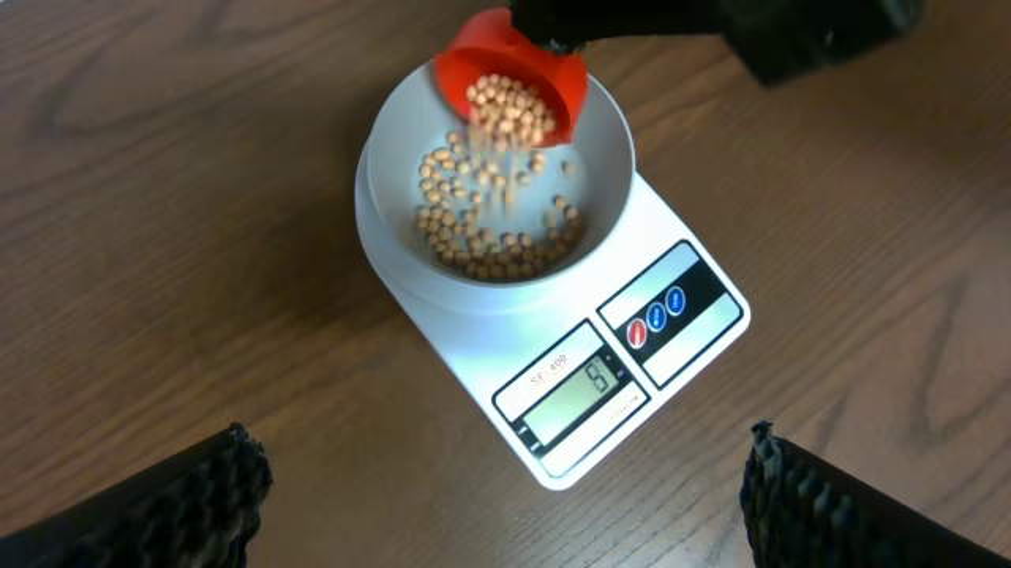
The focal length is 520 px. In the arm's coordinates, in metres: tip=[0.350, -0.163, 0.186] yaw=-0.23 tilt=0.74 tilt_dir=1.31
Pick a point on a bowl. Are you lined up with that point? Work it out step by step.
Bowl: pixel (503, 202)
Where the gripper would land if lowered vertically: (496, 444)
Offset right in the picture ≈ 0.001 m
Offset up in the picture ≈ 0.122 m
Picture right, in the arm's axes = (cos(yaw), sin(yaw)) = (cos(-0.23), sin(-0.23)) = (0.974, -0.228)
Picture up, in the arm's axes = (-sin(yaw), cos(yaw)) = (0.228, 0.974)
Move = offset right · picture right + offset up · picture up = 0.001 · (0.974, -0.228) + 0.122 · (0.228, 0.974) = (0.029, 0.119) m
Target = tip + move = (0.350, -0.163) + (0.029, 0.119) = (0.379, -0.044) m
Length of the move = √(0.029² + 0.119²) = 0.122 m
Lined up (within 0.02 m)? 0.122 ≥ 0.02, so no
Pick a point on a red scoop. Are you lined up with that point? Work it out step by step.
Red scoop: pixel (476, 52)
Where the gripper would land if lowered vertically: (496, 444)
Offset right in the picture ≈ -0.011 m
Offset up in the picture ≈ 0.149 m
Picture right, in the arm's axes = (cos(yaw), sin(yaw)) = (cos(-0.23), sin(-0.23)) = (0.974, -0.228)
Picture up, in the arm's axes = (-sin(yaw), cos(yaw)) = (0.228, 0.974)
Move = offset right · picture right + offset up · picture up = -0.011 · (0.974, -0.228) + 0.149 · (0.228, 0.974) = (0.023, 0.148) m
Target = tip + move = (0.350, -0.163) + (0.023, 0.148) = (0.373, -0.015) m
Length of the move = √(0.023² + 0.148²) = 0.150 m
Lined up (within 0.02 m)? 0.150 ≥ 0.02, so no
